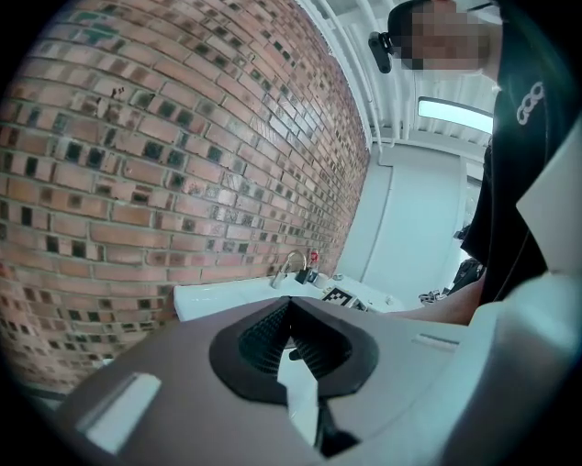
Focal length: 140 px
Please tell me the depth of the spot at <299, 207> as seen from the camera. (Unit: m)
Roughly 0.815 meters
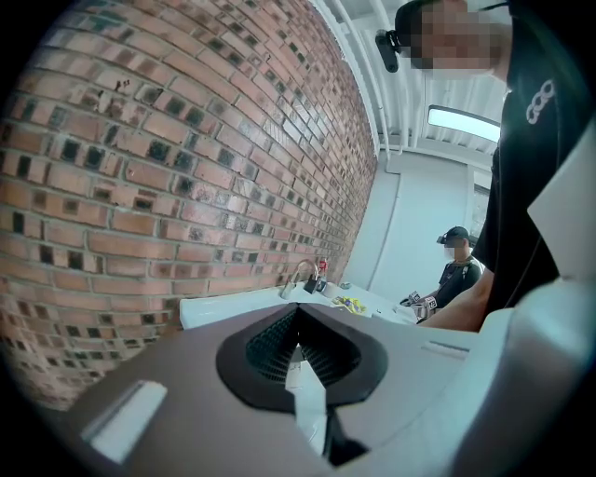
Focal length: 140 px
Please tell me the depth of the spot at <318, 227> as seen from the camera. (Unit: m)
Roughly 0.924 meters
